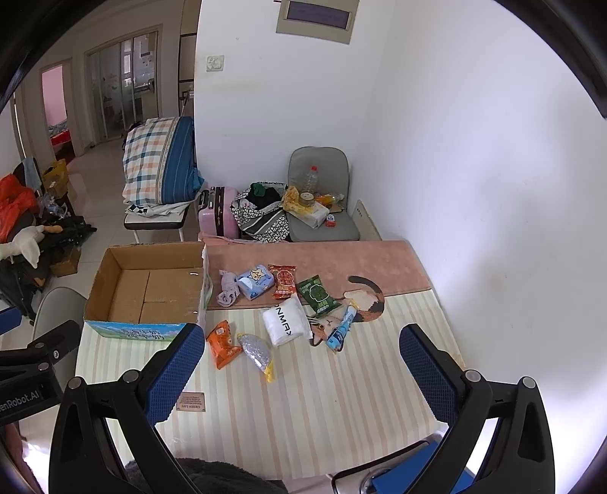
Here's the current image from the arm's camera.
more distant of pixel (387, 312) / pixel (241, 125)	Pixel (241, 125)
distance from camera to pixel (149, 114)	2.92m
pixel (312, 270) to pixel (209, 386) depth separation	0.28m
depth of pixel (227, 301)	0.60m
estimated depth of pixel (431, 274)	0.79m
